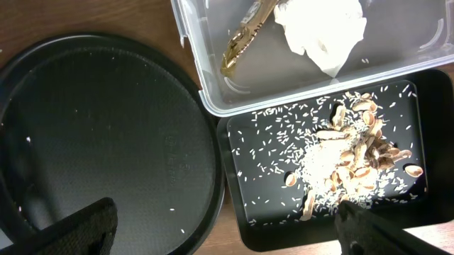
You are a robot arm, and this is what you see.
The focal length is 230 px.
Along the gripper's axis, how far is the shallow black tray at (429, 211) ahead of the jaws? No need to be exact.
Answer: 0.16 m
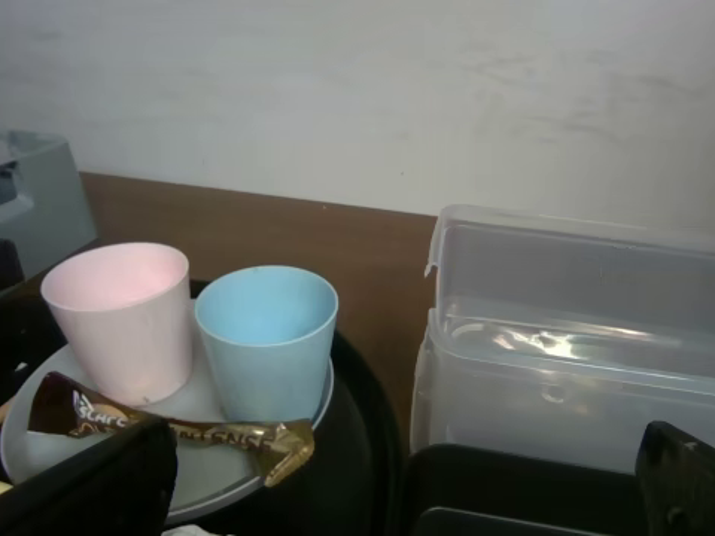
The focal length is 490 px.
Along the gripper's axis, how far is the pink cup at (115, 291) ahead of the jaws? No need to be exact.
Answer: 0.20 m
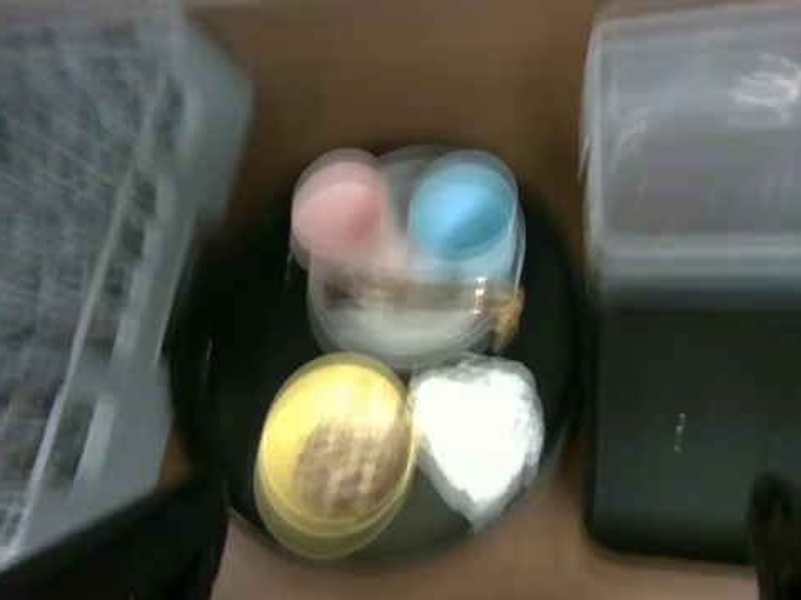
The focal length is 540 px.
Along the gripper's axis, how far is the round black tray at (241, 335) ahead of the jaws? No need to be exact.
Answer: 0.35 m
